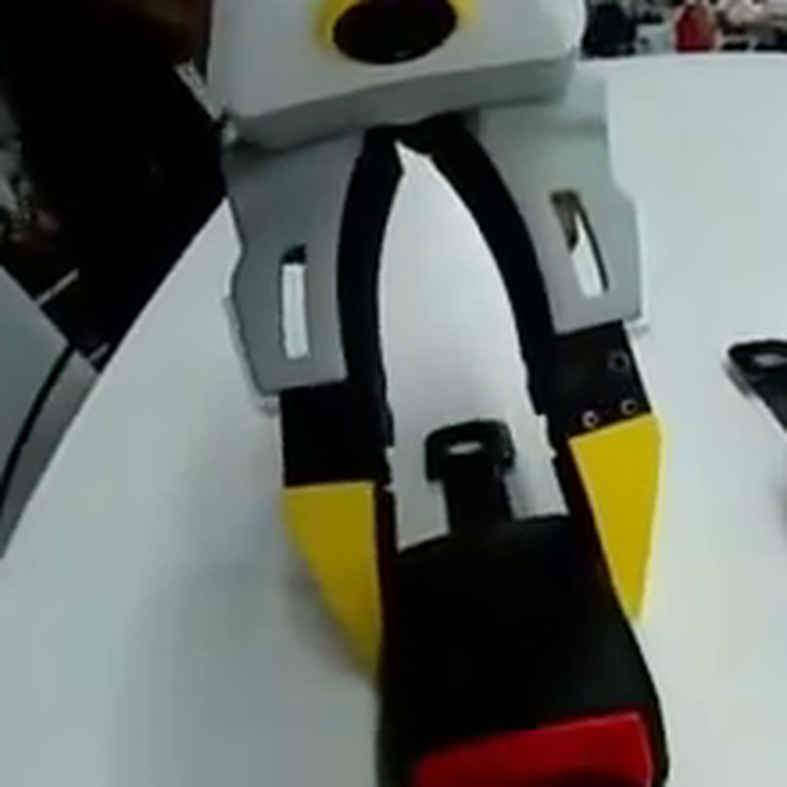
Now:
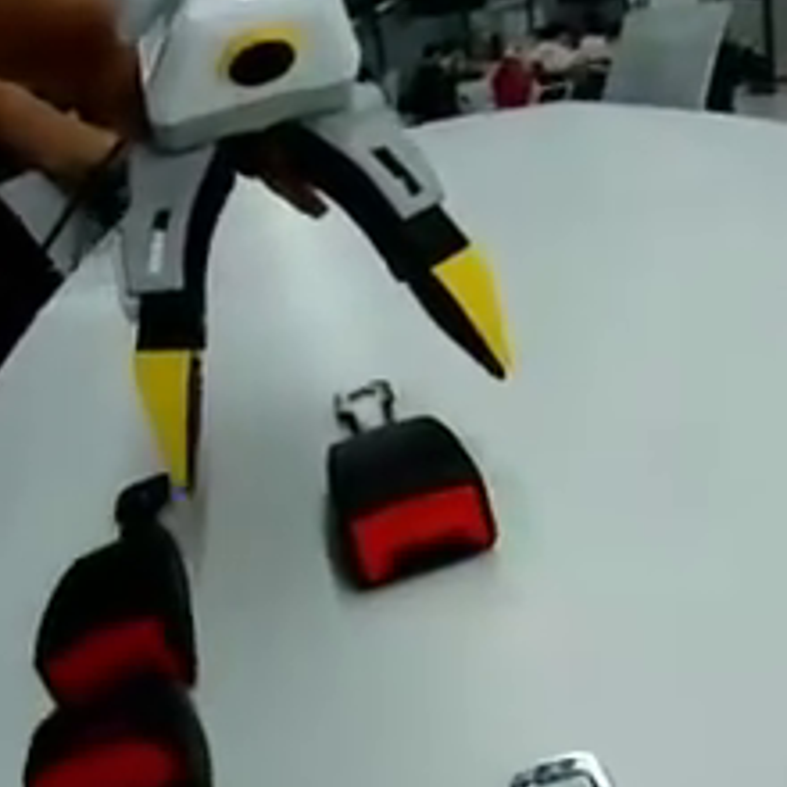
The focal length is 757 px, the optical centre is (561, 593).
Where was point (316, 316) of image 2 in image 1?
hidden
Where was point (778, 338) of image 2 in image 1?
out of view
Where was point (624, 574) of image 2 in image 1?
out of view
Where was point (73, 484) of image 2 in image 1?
hidden
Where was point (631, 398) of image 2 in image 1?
out of view
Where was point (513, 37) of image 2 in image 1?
out of view
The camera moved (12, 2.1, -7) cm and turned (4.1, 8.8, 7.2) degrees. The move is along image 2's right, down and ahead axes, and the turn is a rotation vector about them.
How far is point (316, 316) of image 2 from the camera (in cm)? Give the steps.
Same point in image 1: hidden, so can't triangulate
Depth ≈ 47.5 cm
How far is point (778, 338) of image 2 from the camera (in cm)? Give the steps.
Same point in image 1: out of view, so can't triangulate
Depth ≈ 36.6 cm
